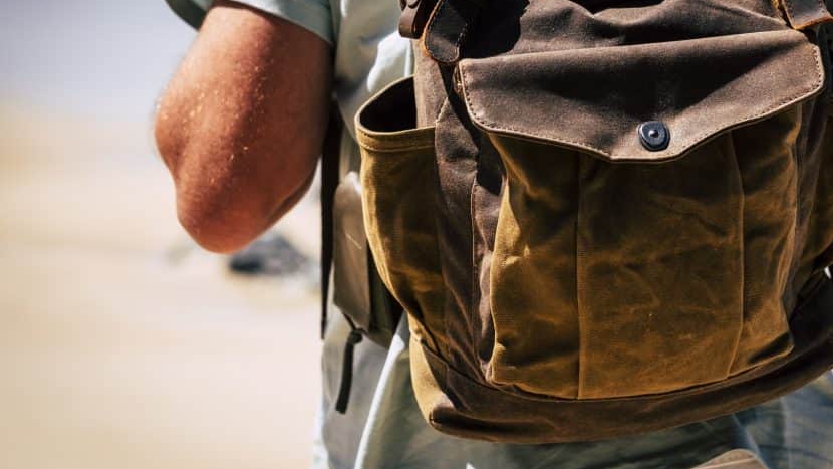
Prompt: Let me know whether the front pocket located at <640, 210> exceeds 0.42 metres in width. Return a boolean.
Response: False

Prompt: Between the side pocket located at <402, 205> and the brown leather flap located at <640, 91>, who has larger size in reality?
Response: Larger one: the brown leather flap.

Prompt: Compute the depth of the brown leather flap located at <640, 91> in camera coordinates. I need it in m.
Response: Estimated at 1.155 metres.

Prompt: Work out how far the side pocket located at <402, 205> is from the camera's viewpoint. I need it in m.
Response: It's 1.213 metres away.

